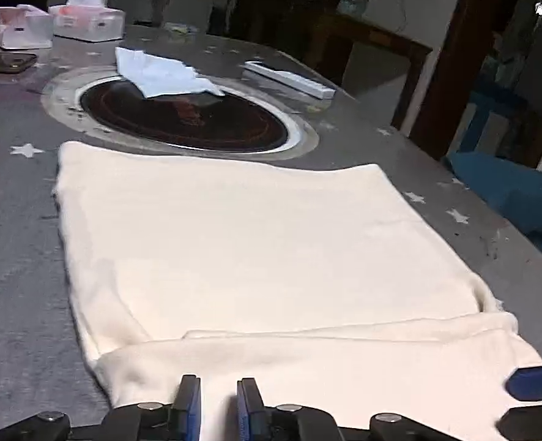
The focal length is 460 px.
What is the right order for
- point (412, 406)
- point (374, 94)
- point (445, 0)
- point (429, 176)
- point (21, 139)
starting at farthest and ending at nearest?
1. point (374, 94)
2. point (445, 0)
3. point (429, 176)
4. point (21, 139)
5. point (412, 406)

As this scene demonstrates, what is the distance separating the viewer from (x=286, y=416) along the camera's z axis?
0.103 m

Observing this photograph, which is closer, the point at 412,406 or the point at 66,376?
the point at 66,376

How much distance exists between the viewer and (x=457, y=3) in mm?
2217

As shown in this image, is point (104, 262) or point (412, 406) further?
point (104, 262)

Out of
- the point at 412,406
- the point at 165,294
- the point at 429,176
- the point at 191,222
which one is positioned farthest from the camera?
the point at 429,176

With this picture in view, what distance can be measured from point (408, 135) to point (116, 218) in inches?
102.68

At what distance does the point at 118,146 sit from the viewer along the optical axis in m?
0.363

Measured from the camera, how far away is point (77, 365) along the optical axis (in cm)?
16.9

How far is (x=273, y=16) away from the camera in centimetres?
275.0

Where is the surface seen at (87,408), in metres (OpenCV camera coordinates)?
(-0.070, 0.071, 0.153)

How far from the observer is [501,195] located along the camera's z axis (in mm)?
1199

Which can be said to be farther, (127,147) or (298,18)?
(298,18)

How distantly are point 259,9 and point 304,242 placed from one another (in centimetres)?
272.8

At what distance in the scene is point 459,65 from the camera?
2366mm

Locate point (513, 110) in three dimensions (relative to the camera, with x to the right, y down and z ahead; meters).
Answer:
(1.880, -0.887, 3.091)

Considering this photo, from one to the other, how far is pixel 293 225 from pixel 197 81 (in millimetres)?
362

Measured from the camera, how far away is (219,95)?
58.0cm

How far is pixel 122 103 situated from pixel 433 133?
2.423 metres

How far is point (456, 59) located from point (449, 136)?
0.513m

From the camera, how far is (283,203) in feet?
1.091

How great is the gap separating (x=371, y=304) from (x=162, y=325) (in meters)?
0.124

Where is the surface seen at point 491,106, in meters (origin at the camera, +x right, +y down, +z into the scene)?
(1.601, -0.851, 2.952)
